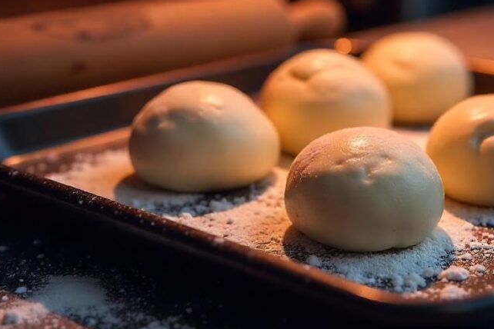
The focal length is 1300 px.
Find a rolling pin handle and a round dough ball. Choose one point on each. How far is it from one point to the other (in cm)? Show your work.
Rolling pin handle: at (318, 17), depth ≈ 95.9 cm
Round dough ball: at (364, 190), depth ≈ 56.7 cm
Difference across the image ≈ 11.2 cm
Depth difference = 95.9 − 56.7 = 39.2 cm
Straight-line distance = √(difference across the image² + depth difference²) = √(11.2² + 39.2²) = 40.8 cm
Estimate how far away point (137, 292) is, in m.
0.545
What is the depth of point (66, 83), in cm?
78.1
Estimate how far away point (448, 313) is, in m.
0.478
